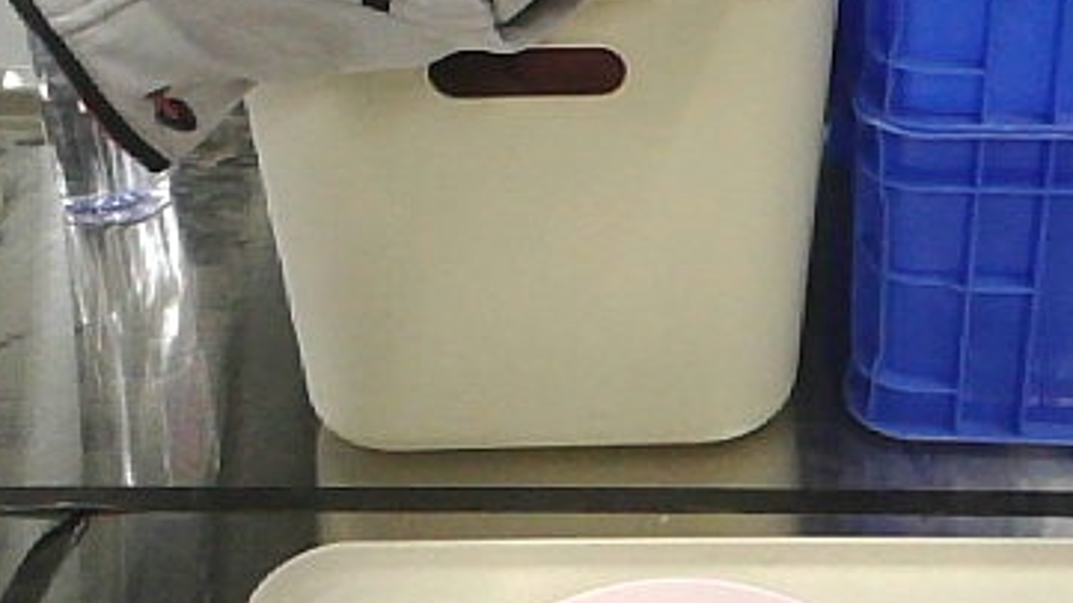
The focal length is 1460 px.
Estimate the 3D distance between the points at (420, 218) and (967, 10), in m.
0.238
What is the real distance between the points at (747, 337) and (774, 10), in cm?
15.3
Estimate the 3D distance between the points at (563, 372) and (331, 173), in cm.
13.5
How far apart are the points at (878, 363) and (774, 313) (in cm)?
6.5
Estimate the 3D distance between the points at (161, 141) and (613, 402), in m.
0.236
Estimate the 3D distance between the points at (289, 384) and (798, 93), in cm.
30.6
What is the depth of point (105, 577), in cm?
60.6
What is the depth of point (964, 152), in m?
0.607
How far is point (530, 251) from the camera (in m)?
0.613
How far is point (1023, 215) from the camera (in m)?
0.622
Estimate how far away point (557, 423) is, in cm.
65.3
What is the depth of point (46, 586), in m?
0.601
